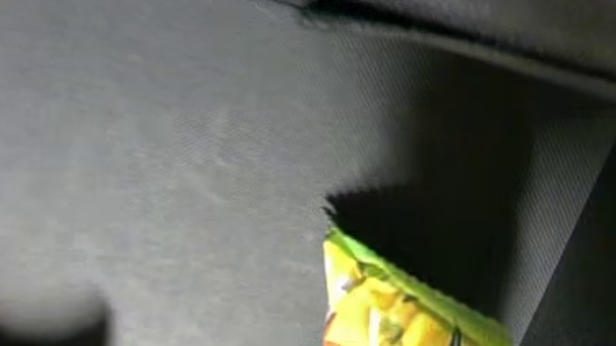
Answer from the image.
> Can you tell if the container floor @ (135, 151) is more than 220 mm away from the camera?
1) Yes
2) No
2) No
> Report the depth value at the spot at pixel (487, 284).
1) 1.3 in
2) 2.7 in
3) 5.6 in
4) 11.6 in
3) 5.6 in
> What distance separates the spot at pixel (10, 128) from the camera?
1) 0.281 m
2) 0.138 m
2) 0.138 m
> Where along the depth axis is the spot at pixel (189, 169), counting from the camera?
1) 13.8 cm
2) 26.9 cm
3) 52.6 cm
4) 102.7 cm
1) 13.8 cm
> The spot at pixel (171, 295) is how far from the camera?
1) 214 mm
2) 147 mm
2) 147 mm
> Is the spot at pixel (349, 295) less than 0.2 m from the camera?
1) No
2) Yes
2) Yes
